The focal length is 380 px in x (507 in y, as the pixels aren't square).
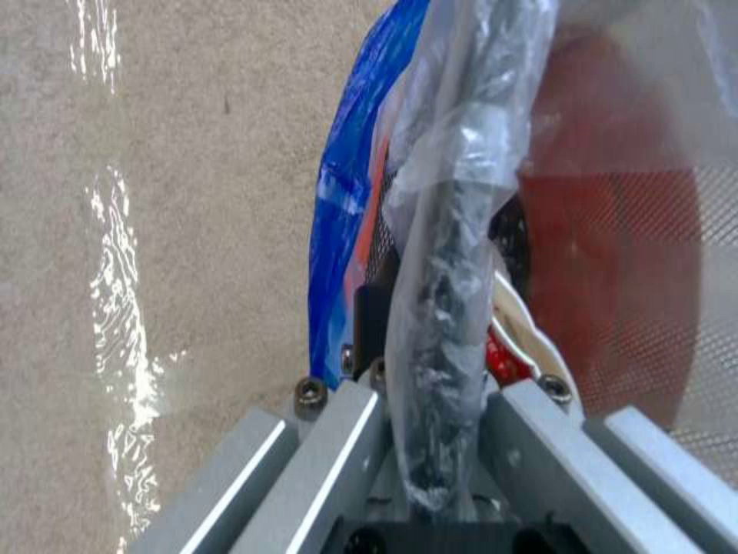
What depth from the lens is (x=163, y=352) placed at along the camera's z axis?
0.367 meters

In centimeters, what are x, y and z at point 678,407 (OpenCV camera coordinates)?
(15.6, 5.0, 18.7)

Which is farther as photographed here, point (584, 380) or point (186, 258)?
point (186, 258)

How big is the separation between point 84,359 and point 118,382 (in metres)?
0.033

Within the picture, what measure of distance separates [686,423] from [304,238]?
0.337 metres

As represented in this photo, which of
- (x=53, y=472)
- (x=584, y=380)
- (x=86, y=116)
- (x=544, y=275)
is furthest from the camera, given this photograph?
(x=86, y=116)

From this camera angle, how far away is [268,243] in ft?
1.330

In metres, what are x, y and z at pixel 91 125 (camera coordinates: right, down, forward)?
(-0.274, -0.110, 0.365)

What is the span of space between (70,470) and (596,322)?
1.445 ft

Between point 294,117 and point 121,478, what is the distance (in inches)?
12.71

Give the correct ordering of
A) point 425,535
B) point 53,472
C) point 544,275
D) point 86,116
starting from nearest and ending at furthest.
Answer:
point 425,535 < point 544,275 < point 53,472 < point 86,116

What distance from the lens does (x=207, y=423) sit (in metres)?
0.373

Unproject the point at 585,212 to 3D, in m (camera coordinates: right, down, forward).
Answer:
(0.136, -0.029, 0.234)

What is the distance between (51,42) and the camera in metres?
0.362

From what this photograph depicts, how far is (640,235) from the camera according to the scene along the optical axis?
20.8 centimetres

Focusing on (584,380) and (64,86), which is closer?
(584,380)

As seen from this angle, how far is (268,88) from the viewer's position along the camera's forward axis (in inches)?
16.53

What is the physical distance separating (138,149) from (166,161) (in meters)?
0.027

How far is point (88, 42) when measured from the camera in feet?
1.217

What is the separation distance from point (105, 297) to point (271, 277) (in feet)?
0.512

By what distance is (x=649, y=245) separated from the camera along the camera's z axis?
0.204 meters

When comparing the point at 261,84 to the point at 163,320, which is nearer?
the point at 163,320

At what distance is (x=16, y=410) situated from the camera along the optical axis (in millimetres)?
330
